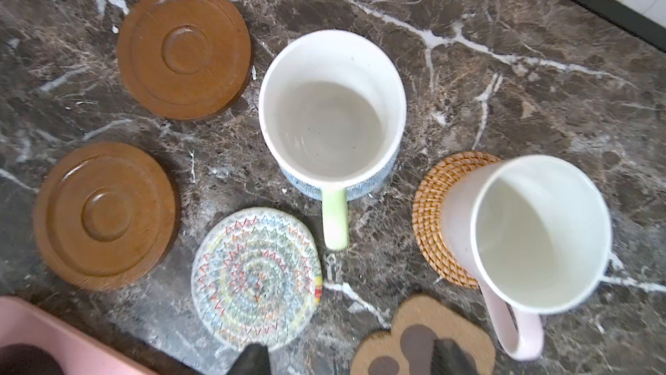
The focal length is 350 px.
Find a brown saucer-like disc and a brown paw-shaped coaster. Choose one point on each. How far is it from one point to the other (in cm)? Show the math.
Brown saucer-like disc: pixel (184, 52), depth ≈ 29.9 cm
Brown paw-shaped coaster: pixel (391, 364), depth ≈ 28.7 cm
Difference in the image plane ≈ 29.5 cm
Depth difference = 29.9 - 28.7 = 1.2 cm
Straight-line distance = √(difference in the image plane² + depth difference²) = √(29.5² + 1.2²) = 29.5 cm
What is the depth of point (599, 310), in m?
0.306
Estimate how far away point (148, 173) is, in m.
0.285
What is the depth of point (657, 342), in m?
0.307
